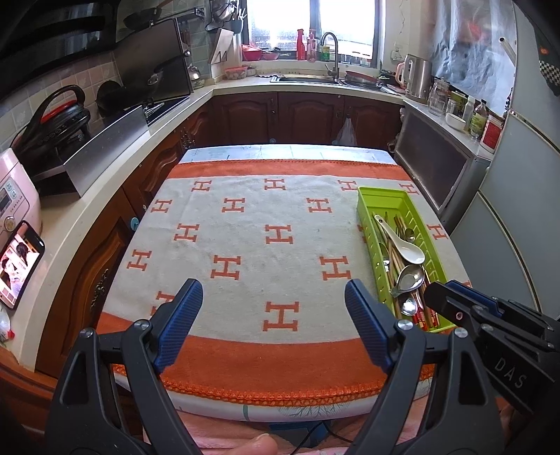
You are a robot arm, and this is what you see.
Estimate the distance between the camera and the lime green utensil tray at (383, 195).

40.6 centimeters

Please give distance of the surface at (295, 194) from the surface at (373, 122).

94.5 centimeters

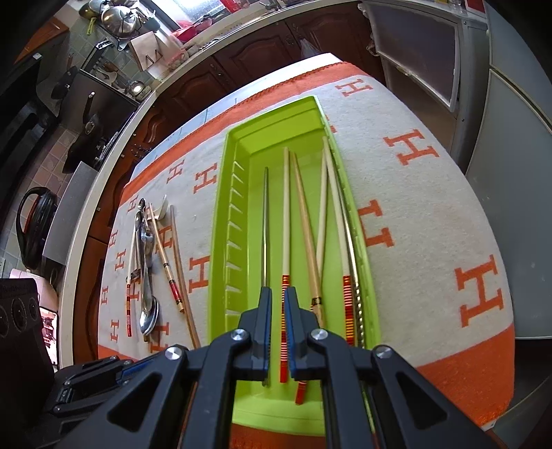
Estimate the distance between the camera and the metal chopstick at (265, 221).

20.7 centimeters

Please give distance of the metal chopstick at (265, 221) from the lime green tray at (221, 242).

5.0 centimeters

